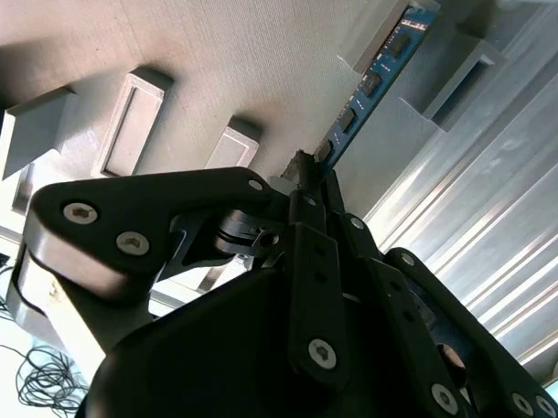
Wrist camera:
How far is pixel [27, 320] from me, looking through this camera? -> 8.8 centimetres
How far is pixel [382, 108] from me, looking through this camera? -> 17.1 centimetres
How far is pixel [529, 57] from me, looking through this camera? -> 16.2 centimetres
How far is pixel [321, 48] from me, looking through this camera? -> 15.8 centimetres
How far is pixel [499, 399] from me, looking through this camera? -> 8.3 centimetres
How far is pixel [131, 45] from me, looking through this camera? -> 15.8 centimetres
